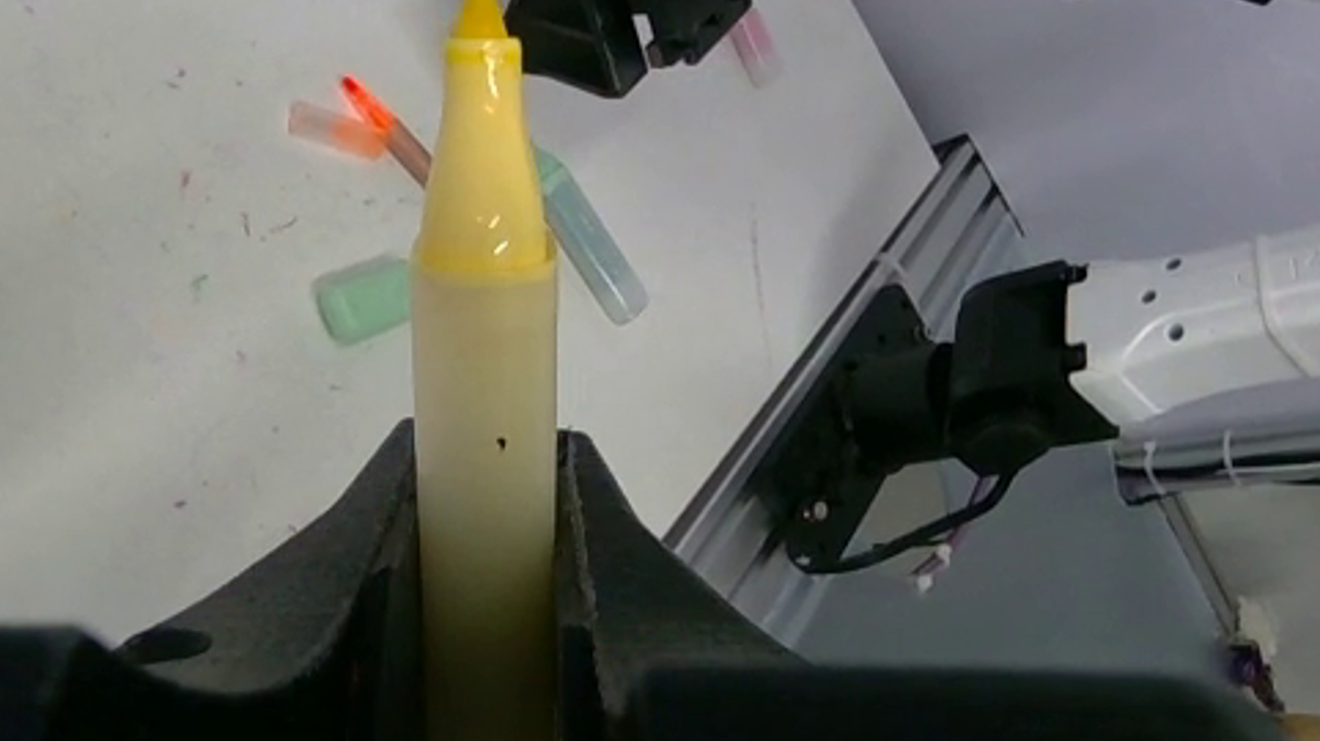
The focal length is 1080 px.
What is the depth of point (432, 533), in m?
0.111
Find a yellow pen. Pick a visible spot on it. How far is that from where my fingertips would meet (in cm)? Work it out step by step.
Where the fingertips would meet: pixel (504, 450), depth ≈ 14.9 cm
Yellow pen: pixel (487, 259), depth ≈ 9.9 cm
Ahead = object depth - fingertip depth = 9.9 - 14.9 = -5.0 cm
Right of the fingertips ≈ 0.0 cm
Down from the fingertips ≈ -2.3 cm
Straight-line distance = sqrt(ahead^2 + right^2 + down^2) = sqrt((-5.0)^2 + 0.0^2 + (-2.3)^2) = 5.5 cm
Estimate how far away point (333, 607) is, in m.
0.086
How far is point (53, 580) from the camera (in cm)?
33.3
